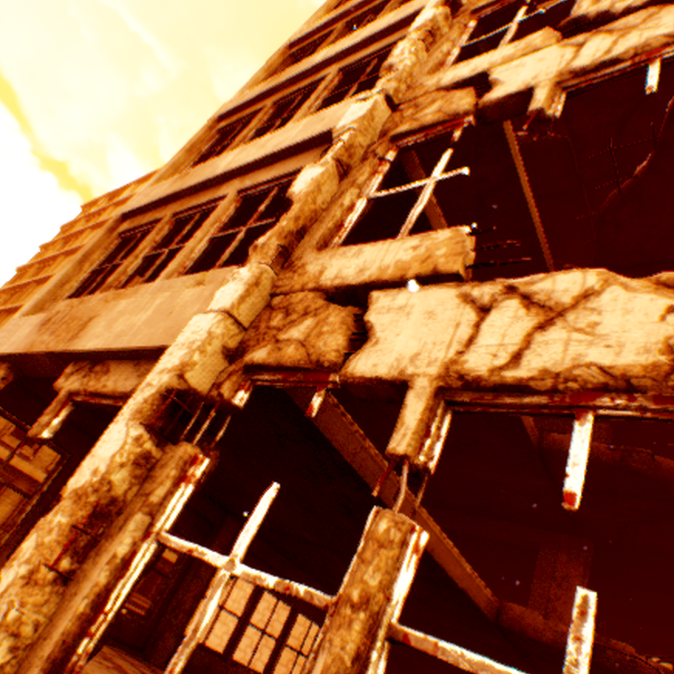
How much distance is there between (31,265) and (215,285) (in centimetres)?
4478

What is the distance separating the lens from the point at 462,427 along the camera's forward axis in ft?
30.2

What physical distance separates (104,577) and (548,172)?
11538mm

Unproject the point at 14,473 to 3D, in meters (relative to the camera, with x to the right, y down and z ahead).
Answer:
(-13.96, 5.93, 20.55)

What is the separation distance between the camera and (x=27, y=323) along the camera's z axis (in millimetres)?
6282

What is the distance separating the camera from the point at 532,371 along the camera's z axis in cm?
204

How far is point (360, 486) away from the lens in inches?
197

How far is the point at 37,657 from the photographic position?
2226mm

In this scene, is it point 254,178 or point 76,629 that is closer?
point 76,629

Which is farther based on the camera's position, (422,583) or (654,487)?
(654,487)

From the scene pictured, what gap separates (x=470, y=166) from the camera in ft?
28.3

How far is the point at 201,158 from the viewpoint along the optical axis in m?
8.96

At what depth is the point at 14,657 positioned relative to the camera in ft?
7.34

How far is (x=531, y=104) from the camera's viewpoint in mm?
3708

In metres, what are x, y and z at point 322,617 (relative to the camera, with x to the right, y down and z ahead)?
(-0.37, 6.70, 11.39)

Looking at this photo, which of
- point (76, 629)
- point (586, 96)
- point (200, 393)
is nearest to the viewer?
point (76, 629)

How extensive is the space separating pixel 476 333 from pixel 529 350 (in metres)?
0.28

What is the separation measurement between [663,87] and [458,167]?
3.81m

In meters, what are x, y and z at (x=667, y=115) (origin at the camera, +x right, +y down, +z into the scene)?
(4.42, -2.96, 7.02)

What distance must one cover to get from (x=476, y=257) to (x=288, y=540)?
6529 millimetres

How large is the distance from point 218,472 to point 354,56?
6.46 metres

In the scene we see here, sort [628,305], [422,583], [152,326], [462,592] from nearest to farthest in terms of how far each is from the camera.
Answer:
[628,305]
[152,326]
[462,592]
[422,583]
